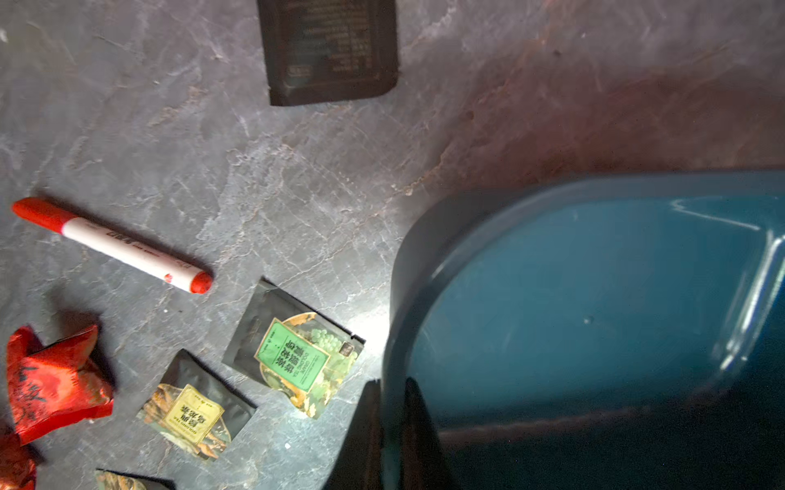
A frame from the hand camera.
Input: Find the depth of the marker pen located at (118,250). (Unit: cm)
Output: That's 19.6 cm.
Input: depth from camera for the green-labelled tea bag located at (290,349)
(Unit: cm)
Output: Somewhere near 21.1 cm.
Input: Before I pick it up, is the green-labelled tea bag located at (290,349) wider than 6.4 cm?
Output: Yes
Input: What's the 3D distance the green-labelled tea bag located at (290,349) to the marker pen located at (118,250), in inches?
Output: My estimate is 5.4 in.
